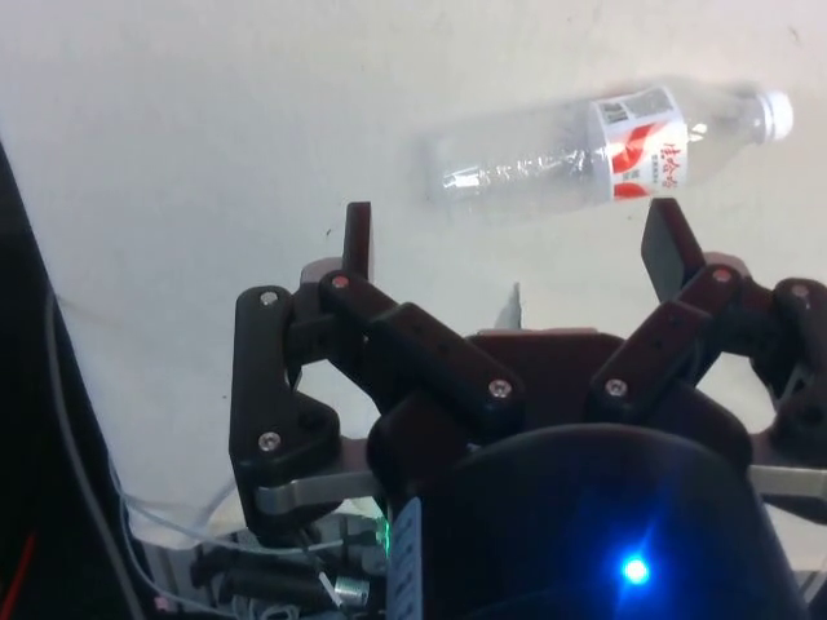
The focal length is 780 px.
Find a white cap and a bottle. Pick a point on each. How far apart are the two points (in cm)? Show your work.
White cap: pixel (777, 103), depth ~ 49.6 cm
Bottle: pixel (570, 155), depth ~ 49.7 cm
Gap in the image plane ~ 13.2 cm
Depth gap = 49.7 - 49.6 = 0.1 cm
Straight-line distance = sqrt(gap in the image plane**2 + depth gap**2) = sqrt(13.2**2 + 0.1**2) = 13.2 cm
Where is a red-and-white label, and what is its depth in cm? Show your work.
Location: (641, 123)
Edges: (606, 151), (686, 134)
Apparent size = sqrt((686 - 606)**2 + (151 - 134)**2) = 82 px
Actual size ~ 4.8 cm
Distance from the camera = focal length * actual size / apparent size = 780 * 4.8 / 82 = 45.7 cm
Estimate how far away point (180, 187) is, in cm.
56.8
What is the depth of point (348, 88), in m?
0.52
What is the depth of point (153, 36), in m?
0.50
